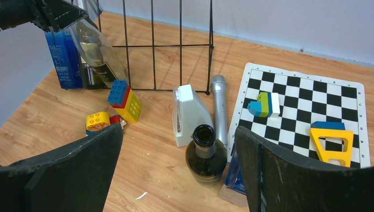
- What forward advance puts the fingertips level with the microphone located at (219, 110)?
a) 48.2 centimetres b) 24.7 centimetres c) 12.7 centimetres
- b)
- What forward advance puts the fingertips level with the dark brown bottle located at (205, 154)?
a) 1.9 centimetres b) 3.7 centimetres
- b)
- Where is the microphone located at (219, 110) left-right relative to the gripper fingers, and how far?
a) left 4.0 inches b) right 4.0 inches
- b)
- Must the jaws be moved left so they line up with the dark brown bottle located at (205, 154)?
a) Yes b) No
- b)
